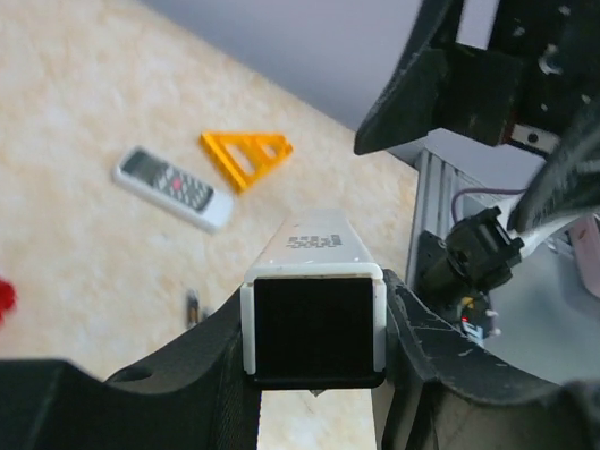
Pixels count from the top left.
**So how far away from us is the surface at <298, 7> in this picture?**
roughly 77.3 cm

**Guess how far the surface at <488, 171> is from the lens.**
roughly 89.4 cm

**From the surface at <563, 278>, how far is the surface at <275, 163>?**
roughly 56.8 cm

